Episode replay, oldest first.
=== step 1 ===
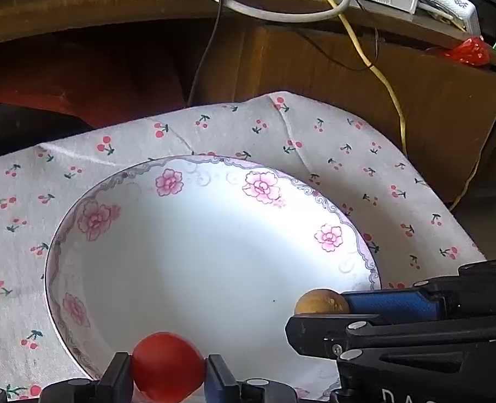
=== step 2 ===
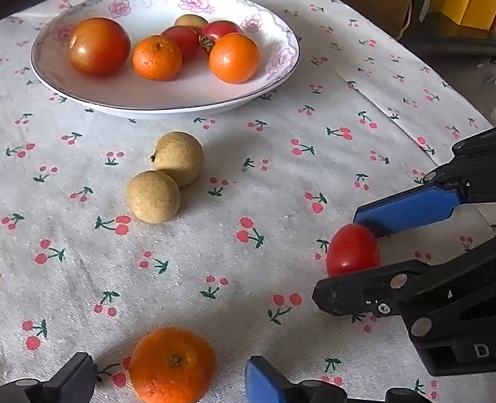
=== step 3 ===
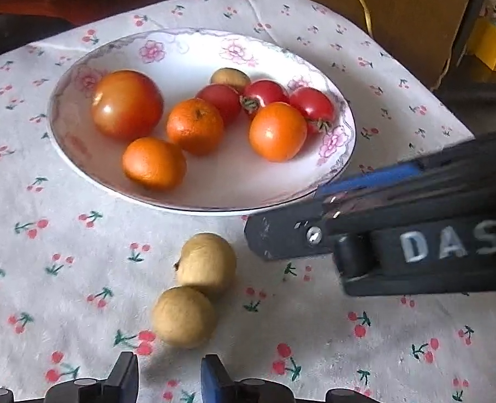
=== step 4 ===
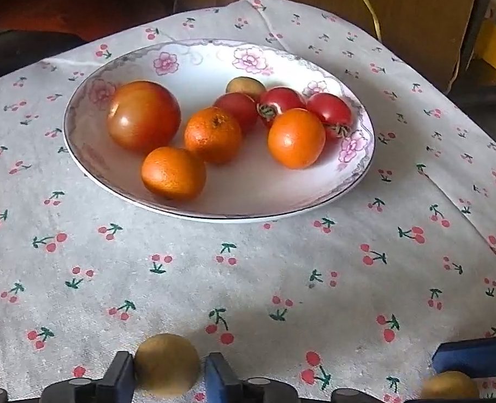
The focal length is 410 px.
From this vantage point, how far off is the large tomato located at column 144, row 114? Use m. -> roughly 0.218m
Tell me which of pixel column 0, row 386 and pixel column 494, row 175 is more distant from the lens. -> pixel column 494, row 175
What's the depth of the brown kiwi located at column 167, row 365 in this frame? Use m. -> roughly 0.134m
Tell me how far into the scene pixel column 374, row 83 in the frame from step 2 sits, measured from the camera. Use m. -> roughly 0.318m
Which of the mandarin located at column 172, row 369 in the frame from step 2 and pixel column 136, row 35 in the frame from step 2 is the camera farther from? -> pixel column 136, row 35 in the frame from step 2
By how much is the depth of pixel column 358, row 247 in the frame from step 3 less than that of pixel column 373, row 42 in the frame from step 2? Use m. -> 0.279m
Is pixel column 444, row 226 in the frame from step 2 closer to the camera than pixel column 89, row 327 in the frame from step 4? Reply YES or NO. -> NO
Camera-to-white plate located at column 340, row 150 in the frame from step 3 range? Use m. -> roughly 0.230m
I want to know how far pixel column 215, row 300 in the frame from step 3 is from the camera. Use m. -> roughly 0.182m
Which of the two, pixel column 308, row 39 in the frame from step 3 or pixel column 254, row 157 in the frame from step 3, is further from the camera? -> pixel column 308, row 39 in the frame from step 3
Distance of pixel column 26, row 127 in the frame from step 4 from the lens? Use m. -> roughly 0.262m
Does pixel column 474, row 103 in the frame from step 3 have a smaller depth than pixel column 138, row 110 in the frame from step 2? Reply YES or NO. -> NO
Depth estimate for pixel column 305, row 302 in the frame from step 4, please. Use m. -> roughly 0.190m
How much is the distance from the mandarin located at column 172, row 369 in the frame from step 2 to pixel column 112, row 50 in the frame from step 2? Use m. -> roughly 0.208m
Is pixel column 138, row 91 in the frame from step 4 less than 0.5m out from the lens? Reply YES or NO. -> YES
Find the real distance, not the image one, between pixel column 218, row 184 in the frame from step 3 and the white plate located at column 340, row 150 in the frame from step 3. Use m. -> roughly 0.072m
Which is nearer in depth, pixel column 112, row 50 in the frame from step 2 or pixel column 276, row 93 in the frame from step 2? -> pixel column 112, row 50 in the frame from step 2
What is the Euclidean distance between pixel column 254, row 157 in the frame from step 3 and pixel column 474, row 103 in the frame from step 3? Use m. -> roughly 0.850m
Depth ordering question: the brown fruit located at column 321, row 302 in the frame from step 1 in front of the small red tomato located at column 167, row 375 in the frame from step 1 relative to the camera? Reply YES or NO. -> NO
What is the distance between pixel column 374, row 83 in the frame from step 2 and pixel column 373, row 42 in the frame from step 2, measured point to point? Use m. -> roughly 0.077m
